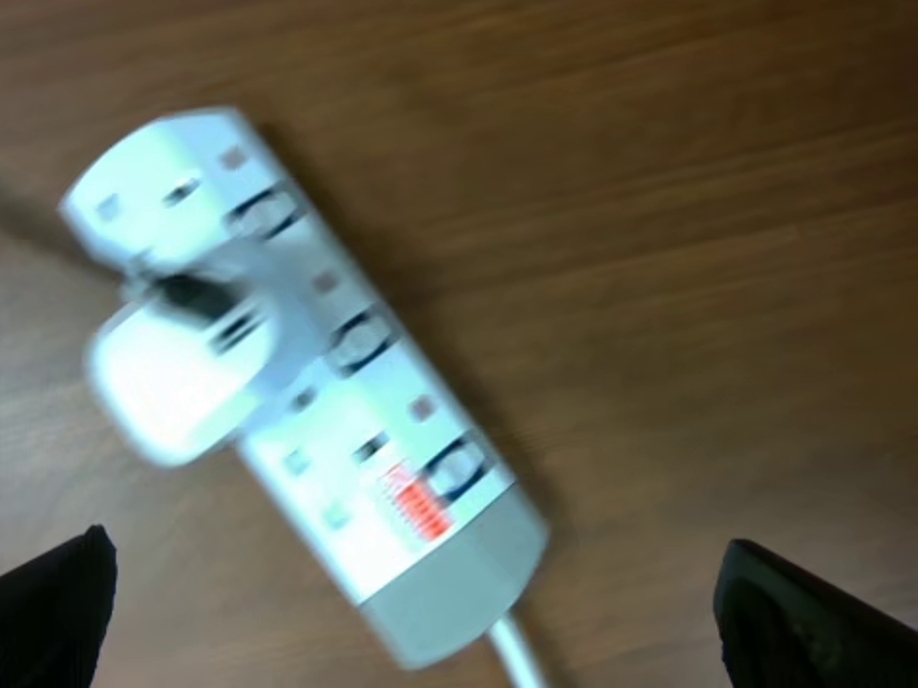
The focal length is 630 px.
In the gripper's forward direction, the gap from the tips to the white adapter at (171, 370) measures 3 inches.
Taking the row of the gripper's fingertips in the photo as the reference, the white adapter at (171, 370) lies above it.
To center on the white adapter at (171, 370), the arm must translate left.
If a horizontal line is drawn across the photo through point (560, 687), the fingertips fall above it.
